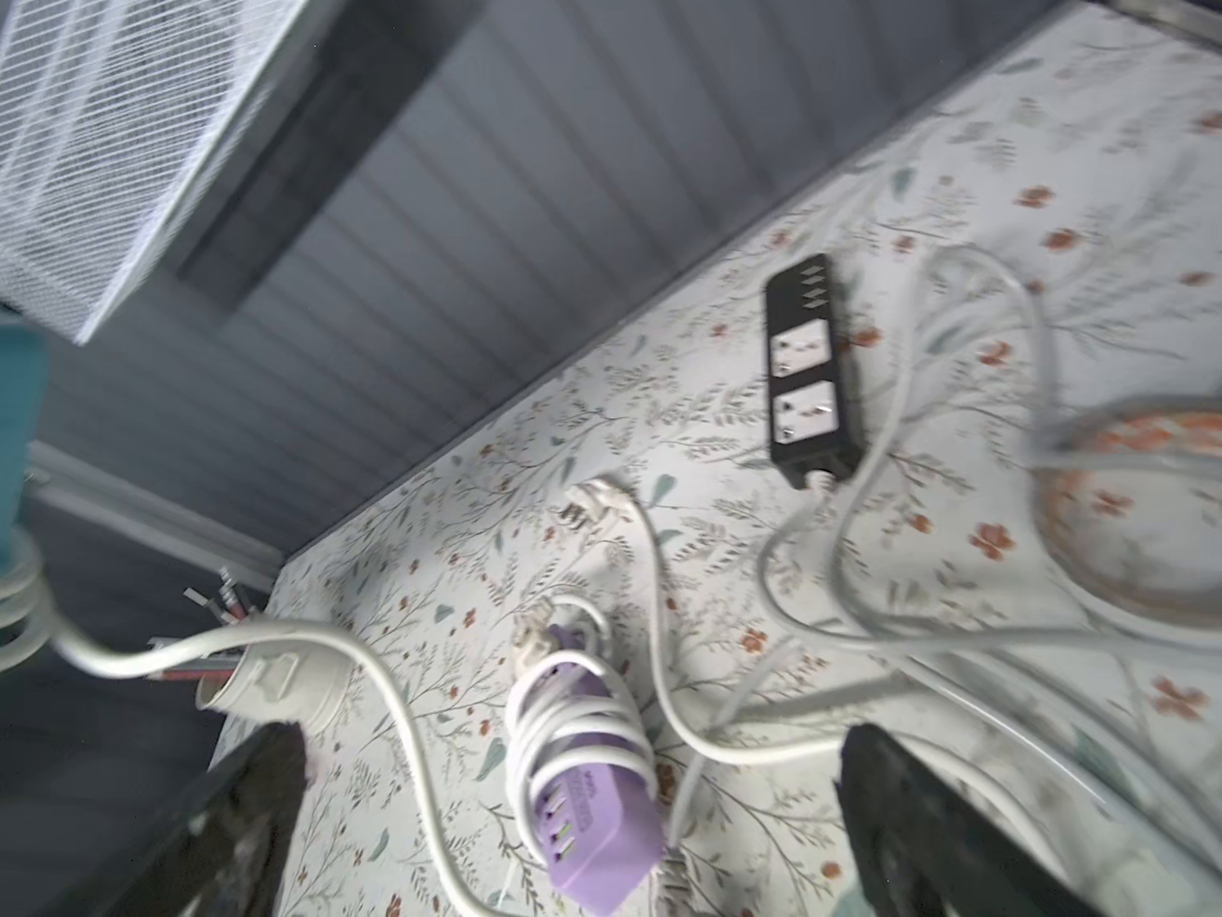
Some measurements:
Starting at the purple power strip located at 596,820 and applying the offset to the black power strip located at 804,325 twice, on which side of the black power strip located at 804,325 do you land, right or left?
right
To have a horizontal scan of the image reach the purple power strip located at 596,820 before the black power strip located at 804,325, should it begin at the left or right edge?
left
If the photo were rotated 90 degrees clockwise, which would be further right: the black power strip located at 804,325 or the purple power strip located at 596,820?
the black power strip
